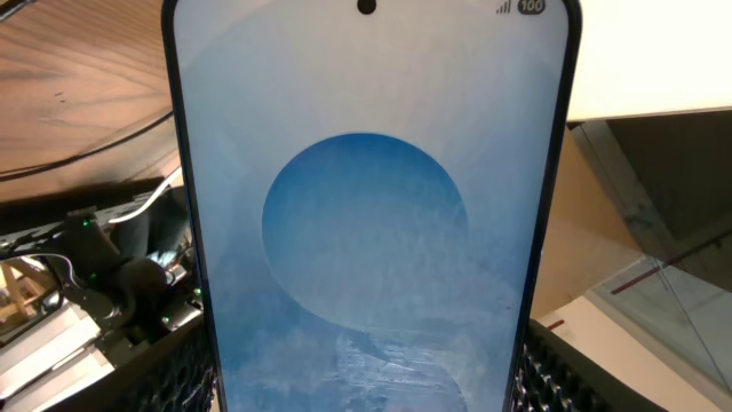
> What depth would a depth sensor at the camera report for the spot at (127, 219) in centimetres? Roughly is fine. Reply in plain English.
It's 50 cm away.
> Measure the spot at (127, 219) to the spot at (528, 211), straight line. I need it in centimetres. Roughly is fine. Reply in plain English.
Just about 56 cm.
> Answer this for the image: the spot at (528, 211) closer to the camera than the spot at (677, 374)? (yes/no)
yes
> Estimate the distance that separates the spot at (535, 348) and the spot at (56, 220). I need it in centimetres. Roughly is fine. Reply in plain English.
They're about 51 cm apart.
